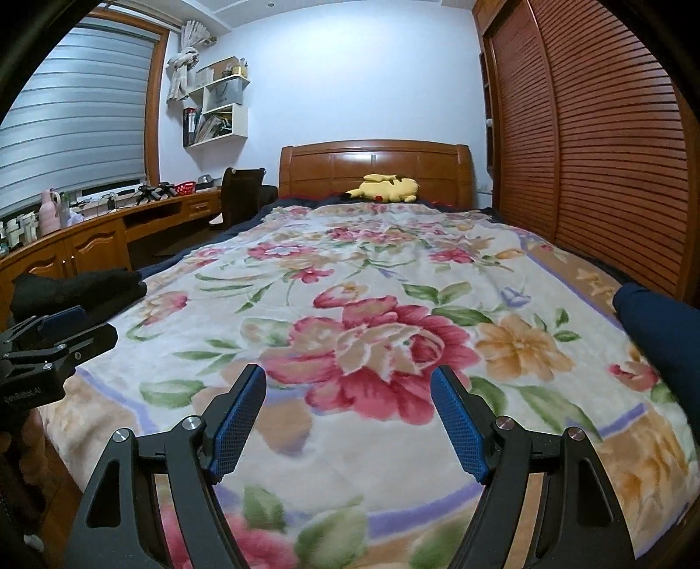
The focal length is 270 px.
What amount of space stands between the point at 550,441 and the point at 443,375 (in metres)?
0.05

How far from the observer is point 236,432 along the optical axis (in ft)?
0.24

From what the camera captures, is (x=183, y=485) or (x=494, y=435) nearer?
(x=183, y=485)

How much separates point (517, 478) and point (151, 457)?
0.315 feet

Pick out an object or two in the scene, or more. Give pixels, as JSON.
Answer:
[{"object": "dark blue garment", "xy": [656, 324]}, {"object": "yellow plush toy", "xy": [385, 188]}]

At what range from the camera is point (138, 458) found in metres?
0.05

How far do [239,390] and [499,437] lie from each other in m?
0.09

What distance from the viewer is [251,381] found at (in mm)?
94

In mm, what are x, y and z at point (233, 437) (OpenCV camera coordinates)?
(-35, 45, 71)

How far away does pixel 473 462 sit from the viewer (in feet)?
0.20

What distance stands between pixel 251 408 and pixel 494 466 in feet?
0.27

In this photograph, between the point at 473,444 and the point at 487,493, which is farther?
the point at 473,444

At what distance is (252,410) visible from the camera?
90mm

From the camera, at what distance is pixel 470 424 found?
7.1 centimetres

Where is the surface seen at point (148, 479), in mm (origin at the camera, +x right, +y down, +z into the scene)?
(-57, 55, 50)

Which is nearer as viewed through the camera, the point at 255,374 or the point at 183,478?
the point at 183,478

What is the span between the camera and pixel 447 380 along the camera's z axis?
9.6 centimetres

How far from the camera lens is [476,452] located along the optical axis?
0.06 meters
